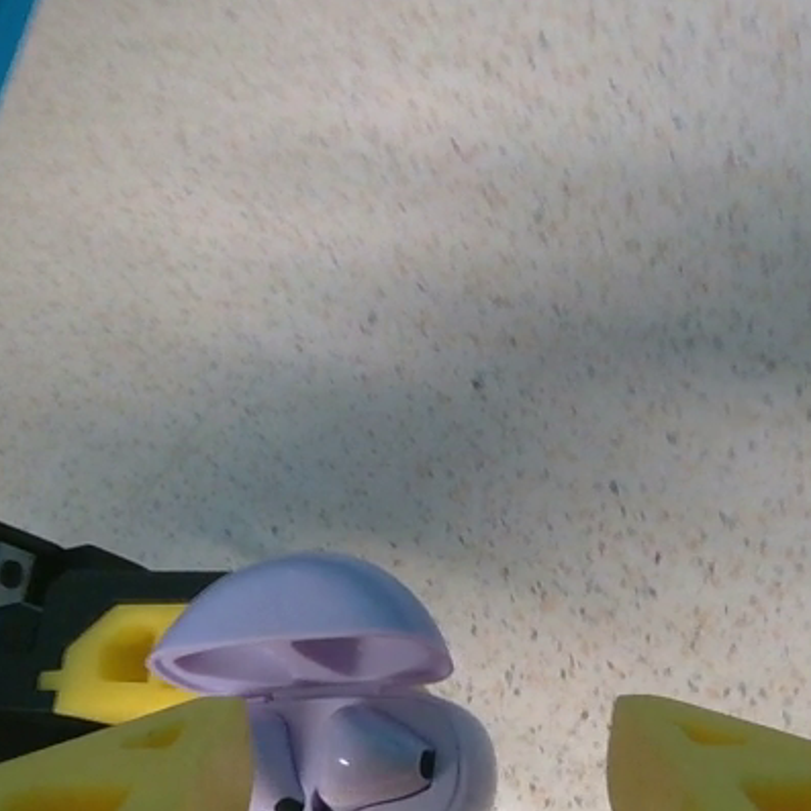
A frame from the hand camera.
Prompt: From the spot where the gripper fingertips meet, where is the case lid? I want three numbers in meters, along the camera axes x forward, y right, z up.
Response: (0.016, -0.016, 0.010)

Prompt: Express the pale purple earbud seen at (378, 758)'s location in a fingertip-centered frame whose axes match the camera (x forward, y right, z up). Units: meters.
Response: (0.014, -0.006, -0.008)

